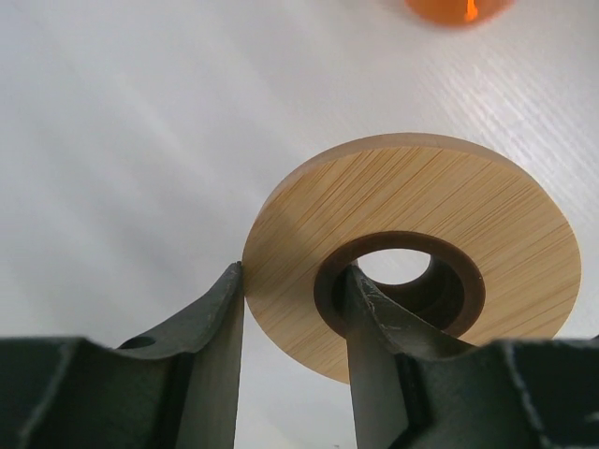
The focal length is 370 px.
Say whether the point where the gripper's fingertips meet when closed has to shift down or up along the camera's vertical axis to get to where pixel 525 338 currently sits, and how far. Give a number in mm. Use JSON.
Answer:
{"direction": "down", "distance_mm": 25}

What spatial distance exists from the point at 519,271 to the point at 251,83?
8.59 inches

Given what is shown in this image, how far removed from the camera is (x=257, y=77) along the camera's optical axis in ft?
0.873

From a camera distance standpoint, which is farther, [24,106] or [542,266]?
[24,106]

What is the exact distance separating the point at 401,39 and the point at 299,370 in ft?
0.880

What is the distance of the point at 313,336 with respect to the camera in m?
0.154

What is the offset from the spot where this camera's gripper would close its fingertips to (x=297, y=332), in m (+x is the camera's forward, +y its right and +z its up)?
(0.005, -0.001, -0.027)

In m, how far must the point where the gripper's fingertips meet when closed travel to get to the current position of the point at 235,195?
0.151

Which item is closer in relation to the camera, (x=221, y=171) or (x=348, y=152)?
(x=348, y=152)

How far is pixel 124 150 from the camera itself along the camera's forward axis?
28.8cm

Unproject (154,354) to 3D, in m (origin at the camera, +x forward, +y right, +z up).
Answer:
(0.064, -0.026, -0.022)

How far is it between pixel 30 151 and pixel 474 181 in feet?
1.101

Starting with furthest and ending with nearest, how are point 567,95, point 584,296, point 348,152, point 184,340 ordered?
point 584,296, point 567,95, point 348,152, point 184,340

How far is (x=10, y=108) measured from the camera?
29.1 centimetres

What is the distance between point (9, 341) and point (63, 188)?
318mm

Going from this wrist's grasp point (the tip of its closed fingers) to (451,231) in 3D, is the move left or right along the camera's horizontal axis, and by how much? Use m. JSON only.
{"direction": "right", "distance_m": 0.051}

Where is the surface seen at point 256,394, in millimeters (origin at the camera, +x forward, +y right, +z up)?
(319, -40, -146)

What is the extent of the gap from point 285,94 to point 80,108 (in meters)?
0.164

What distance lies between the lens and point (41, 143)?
29.4 cm

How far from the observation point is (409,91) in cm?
25.7

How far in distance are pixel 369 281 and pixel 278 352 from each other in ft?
0.687

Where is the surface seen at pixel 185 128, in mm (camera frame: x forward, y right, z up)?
(279, -90, 76)

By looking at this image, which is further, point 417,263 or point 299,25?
point 417,263

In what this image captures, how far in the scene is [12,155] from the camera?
0.299 m

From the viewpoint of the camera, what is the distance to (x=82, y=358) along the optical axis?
0.119 feet

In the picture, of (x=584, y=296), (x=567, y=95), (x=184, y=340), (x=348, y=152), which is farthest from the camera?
(x=584, y=296)

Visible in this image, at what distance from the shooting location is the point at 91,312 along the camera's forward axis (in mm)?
321
